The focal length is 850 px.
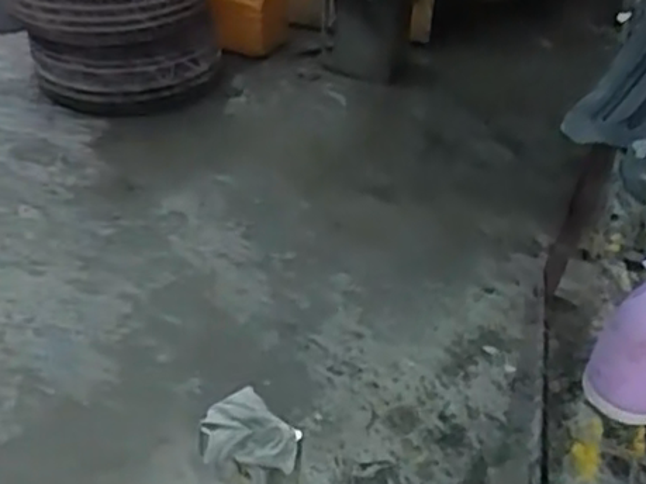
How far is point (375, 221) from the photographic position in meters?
2.303

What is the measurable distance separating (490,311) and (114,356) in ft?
2.861

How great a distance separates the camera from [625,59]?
1.359m

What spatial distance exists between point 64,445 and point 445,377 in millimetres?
801

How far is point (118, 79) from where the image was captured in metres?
2.600

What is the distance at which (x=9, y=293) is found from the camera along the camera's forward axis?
79.38 inches

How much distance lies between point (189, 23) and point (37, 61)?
50.0 centimetres

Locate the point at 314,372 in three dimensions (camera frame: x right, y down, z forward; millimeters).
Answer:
(-18, 284, 1844)

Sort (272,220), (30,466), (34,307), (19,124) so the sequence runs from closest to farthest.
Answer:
(30,466) < (34,307) < (272,220) < (19,124)

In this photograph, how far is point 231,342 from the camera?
188.5 centimetres

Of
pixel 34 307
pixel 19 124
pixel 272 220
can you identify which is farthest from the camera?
pixel 19 124

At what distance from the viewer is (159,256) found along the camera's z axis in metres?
2.095

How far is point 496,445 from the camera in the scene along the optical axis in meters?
1.709

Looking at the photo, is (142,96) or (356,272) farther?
(142,96)

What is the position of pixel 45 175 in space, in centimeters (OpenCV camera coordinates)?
(-78.1, -18.8, 239.7)

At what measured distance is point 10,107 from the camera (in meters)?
2.679

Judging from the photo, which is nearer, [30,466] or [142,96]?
[30,466]

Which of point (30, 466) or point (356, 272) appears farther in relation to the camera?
point (356, 272)

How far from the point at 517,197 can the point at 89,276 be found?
1147 millimetres

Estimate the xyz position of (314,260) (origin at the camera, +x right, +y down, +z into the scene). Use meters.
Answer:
(-0.022, 0.049, 2.184)

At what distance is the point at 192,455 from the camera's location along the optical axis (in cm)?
164.8

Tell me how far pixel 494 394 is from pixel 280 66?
1.514 m

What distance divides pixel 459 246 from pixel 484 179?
278 mm
